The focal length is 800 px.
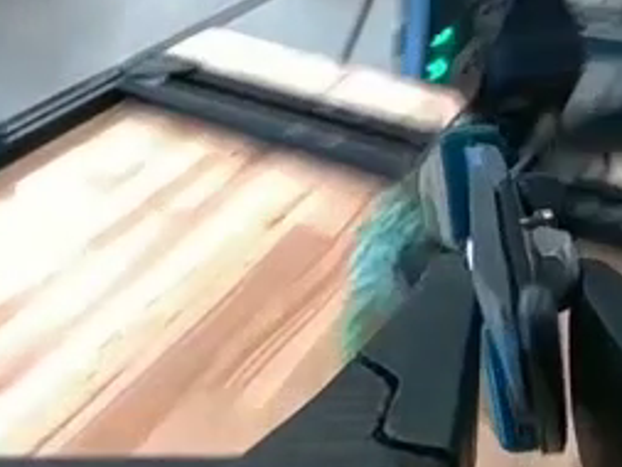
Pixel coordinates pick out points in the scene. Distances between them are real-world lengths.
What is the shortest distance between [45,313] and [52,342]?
32mm

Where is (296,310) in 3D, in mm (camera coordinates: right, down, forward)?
(-7, 53, 572)

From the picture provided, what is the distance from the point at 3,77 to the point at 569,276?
10.806 feet

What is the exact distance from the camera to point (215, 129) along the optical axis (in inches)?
30.93

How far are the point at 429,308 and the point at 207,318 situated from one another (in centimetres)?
48.7

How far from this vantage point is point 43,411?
50.1 cm

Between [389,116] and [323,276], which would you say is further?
[389,116]

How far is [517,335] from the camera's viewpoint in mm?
94

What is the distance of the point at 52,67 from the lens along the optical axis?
3203 millimetres

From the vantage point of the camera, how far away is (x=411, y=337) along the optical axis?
0.080 m

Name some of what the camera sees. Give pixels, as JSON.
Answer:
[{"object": "bag handle", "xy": [490, 298]}]

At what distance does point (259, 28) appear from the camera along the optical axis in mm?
3586

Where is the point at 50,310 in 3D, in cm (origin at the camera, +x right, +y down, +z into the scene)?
(-17.0, 5.0, 57.3)

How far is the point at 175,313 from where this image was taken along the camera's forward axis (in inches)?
22.45

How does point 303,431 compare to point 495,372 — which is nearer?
point 303,431

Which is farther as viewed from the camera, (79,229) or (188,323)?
(79,229)

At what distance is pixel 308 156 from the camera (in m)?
0.748
